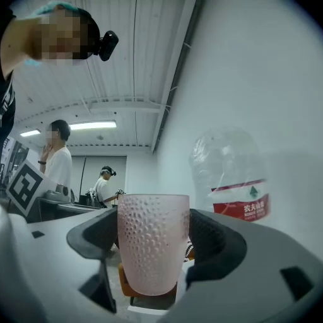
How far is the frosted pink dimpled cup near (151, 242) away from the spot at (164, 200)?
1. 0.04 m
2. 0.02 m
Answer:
1. 0.04 m
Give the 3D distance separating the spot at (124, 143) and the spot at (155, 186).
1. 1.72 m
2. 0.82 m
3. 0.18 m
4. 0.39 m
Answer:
1. 1.72 m
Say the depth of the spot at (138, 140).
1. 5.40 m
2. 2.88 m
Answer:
2. 2.88 m
